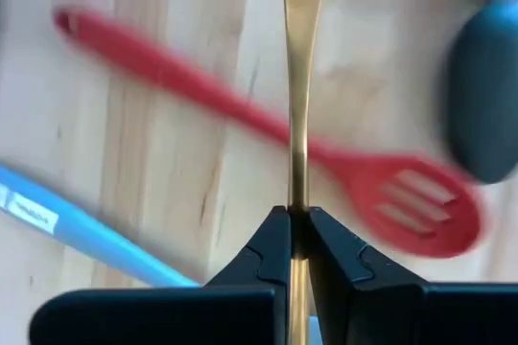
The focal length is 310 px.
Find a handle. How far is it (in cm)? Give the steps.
Pixel: (10, 191)
Endpoints: (71, 245), (88, 214)
Size in pixels = √((88 - 71)² + (245 - 214)²) = 35 px
Real size ≈ 2.0 cm
Distance = focal length × real size / size in pixels = 310 × 2.0 / 35 = 17.7 cm
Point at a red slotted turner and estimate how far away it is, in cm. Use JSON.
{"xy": [412, 199], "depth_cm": 19.0}
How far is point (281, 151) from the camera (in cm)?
19.3
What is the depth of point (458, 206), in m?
0.185
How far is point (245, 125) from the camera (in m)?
0.185
